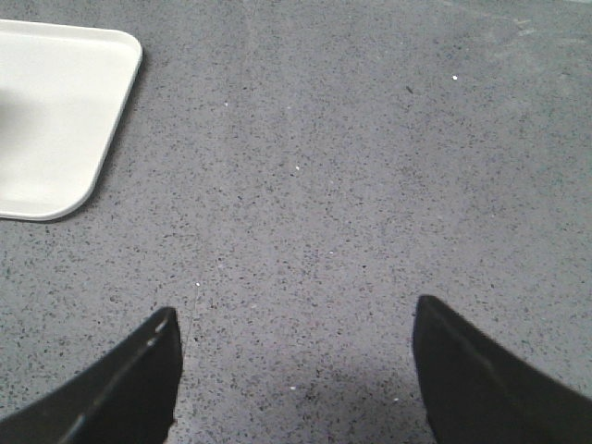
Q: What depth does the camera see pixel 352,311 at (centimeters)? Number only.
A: 32.0
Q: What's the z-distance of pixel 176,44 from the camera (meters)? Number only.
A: 0.467
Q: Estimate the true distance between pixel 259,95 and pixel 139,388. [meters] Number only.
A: 0.377
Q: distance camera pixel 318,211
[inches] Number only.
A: 14.4
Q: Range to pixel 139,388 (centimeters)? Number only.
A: 8.6
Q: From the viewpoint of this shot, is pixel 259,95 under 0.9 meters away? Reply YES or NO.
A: YES.
